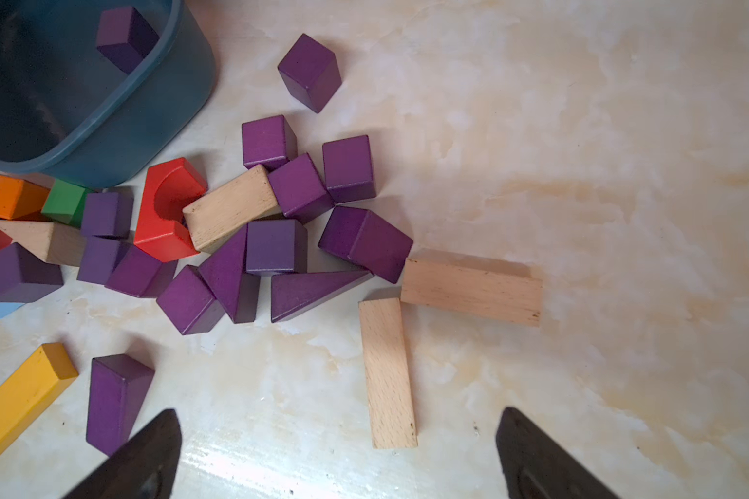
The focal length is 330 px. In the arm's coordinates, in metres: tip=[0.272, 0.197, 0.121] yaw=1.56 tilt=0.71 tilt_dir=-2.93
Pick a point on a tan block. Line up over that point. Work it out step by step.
Tan block: at (387, 372)
Spot straight below the gripper: (367, 379)
Offset right in the image ≈ 0.011 m
Offset up in the image ≈ 0.003 m
Image right, in the arm's axes = (cos(yaw), sin(yaw)) = (cos(1.56), sin(1.56)) = (0.011, 1.000)
Image up, in the arm's axes = (-sin(yaw), cos(yaw)) = (-1.000, 0.011)
Move = offset right * image right + offset up * image up = 0.011 * (0.011, 1.000) + 0.003 * (-1.000, 0.011) = (-0.003, 0.011) m
Target = tip + move = (0.272, 0.197) + (-0.003, 0.011) = (0.269, 0.208) m
Length of the move = sqrt((-0.003)^2 + 0.011^2) = 0.011 m
Lined up before the move (within 0.02 m)? 0.011 < 0.02, so yes
